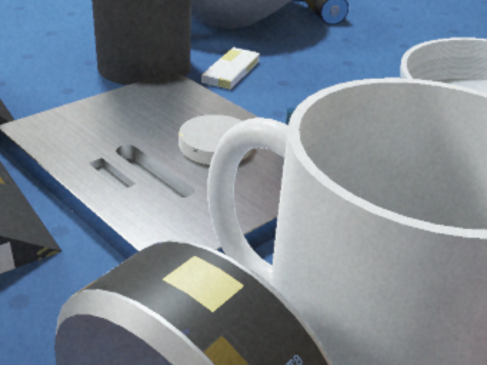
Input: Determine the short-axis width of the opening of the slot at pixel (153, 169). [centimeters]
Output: 1.2
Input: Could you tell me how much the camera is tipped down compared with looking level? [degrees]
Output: 34
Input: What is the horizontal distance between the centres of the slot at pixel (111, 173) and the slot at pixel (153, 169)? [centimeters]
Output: 2.1
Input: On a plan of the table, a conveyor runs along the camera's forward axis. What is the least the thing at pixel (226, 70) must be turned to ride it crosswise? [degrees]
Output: 67
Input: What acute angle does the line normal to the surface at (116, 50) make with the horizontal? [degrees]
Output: 0
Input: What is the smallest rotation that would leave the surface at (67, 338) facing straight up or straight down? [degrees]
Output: 90
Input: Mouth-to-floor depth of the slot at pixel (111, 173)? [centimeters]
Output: 0.5
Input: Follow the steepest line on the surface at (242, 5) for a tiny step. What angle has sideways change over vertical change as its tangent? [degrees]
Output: 39
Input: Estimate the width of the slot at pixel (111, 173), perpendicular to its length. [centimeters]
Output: 0.9
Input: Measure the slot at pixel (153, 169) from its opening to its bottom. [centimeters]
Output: 0.9
